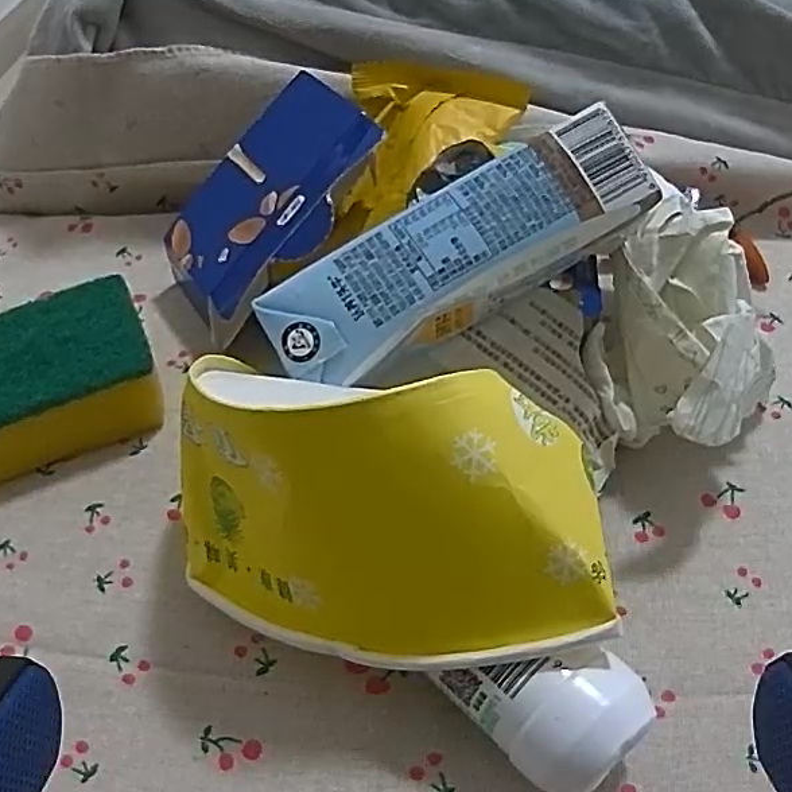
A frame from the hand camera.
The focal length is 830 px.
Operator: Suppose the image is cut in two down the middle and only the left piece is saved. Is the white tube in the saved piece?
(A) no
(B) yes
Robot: (A) no
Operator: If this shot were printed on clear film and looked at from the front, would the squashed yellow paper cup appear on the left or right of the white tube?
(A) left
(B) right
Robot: (A) left
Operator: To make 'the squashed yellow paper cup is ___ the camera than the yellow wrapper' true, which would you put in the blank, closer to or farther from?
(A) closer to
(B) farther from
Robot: (A) closer to
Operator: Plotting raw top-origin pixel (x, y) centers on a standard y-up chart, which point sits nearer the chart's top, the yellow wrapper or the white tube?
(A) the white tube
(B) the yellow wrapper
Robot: (A) the white tube
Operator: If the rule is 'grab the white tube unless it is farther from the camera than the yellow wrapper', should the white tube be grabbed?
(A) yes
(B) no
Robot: (A) yes
